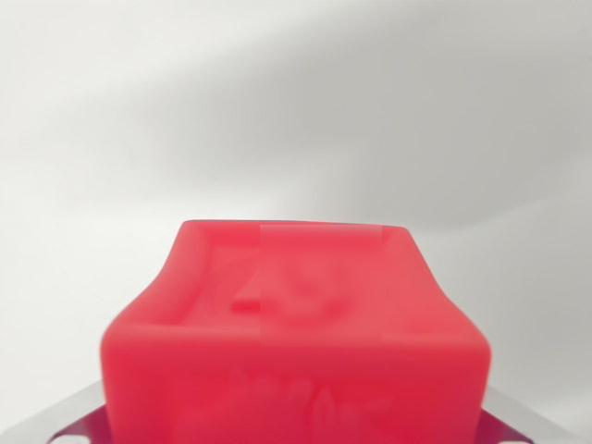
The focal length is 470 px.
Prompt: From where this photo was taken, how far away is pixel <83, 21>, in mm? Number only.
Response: 179

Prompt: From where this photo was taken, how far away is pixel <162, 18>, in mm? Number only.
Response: 178

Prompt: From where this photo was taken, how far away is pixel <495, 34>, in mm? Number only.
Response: 179

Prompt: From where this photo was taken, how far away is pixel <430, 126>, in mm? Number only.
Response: 189

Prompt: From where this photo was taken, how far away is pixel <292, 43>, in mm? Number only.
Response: 180

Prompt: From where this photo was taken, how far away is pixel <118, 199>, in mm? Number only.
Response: 199

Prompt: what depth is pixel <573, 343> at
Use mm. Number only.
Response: 216

